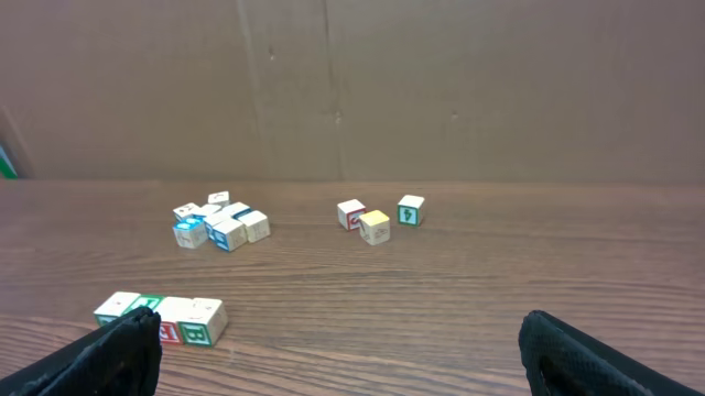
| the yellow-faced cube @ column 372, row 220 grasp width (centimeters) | 3.6 |
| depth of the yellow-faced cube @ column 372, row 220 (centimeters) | 45.4 |
